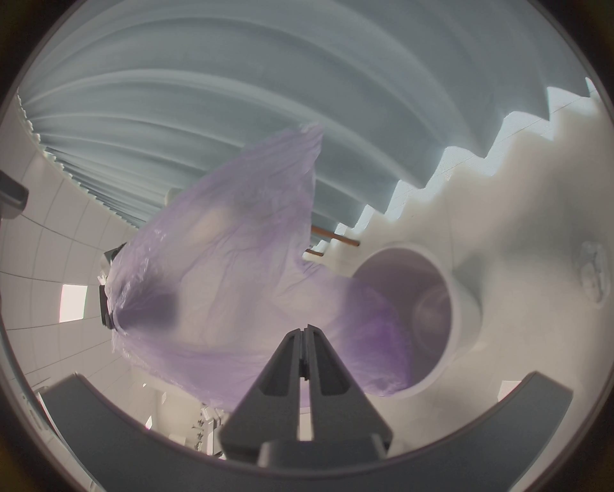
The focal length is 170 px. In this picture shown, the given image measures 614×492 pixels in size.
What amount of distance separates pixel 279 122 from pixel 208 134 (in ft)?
0.708

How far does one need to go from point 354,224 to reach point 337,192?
17.0 cm

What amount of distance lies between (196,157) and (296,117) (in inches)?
16.52

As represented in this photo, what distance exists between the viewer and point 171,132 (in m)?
0.454

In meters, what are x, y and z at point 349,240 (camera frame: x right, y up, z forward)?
(0.189, 0.027, 0.722)

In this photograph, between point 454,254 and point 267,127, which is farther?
point 267,127

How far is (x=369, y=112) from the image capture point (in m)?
0.298

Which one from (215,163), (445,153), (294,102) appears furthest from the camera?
(215,163)

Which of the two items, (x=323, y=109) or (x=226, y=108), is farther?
(x=226, y=108)

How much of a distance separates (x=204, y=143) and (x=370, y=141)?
1.897 feet

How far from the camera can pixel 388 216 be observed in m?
0.604

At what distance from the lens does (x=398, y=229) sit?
534 millimetres

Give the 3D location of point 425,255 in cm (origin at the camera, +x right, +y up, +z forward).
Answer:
(15.3, -1.1, 18.4)

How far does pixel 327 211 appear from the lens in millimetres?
687

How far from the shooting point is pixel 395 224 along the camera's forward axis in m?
0.553

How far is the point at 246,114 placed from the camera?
0.373 m

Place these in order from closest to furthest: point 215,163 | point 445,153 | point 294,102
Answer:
point 294,102 < point 445,153 < point 215,163

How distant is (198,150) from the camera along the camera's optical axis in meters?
0.514

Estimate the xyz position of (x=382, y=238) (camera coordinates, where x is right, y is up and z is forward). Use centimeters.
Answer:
(29.2, 3.2, 60.0)

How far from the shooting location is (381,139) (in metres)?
0.334

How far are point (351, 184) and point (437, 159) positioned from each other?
271mm

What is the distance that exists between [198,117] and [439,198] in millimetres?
750

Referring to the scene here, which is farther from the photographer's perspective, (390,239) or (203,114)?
(390,239)
